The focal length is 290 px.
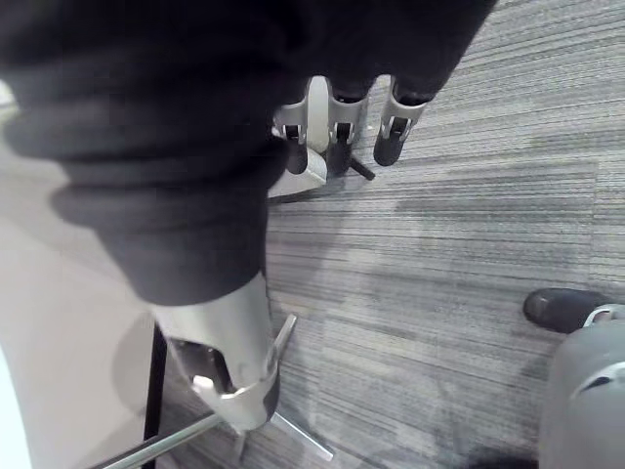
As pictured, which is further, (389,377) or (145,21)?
(389,377)

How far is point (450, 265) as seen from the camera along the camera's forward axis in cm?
56.3

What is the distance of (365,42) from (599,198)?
0.604 metres

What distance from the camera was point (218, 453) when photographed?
855 mm

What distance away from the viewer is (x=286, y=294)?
0.778 metres

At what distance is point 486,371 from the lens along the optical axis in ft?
1.705

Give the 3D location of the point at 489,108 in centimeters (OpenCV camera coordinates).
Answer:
(34.7, -25.3, 54.7)

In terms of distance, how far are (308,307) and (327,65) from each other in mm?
702

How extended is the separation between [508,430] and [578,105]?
55.6cm

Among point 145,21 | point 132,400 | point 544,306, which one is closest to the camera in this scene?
point 145,21

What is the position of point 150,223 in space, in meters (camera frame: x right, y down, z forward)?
(-0.024, -0.003, 0.047)

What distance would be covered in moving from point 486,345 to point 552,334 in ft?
0.320

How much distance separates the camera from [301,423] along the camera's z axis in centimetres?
71.9

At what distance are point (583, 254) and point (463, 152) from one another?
0.846 feet

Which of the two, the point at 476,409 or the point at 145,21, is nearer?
the point at 145,21

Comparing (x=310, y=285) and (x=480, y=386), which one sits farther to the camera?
(x=310, y=285)

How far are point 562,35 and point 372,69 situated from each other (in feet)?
2.252

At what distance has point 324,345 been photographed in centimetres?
70.1

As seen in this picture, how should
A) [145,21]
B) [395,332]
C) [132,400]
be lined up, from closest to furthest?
[145,21], [395,332], [132,400]

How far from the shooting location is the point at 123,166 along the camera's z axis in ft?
0.144

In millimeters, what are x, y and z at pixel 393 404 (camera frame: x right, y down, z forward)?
(184, 326, 604)

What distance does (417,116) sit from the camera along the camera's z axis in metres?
0.126

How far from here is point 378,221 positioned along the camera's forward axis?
64.7 centimetres
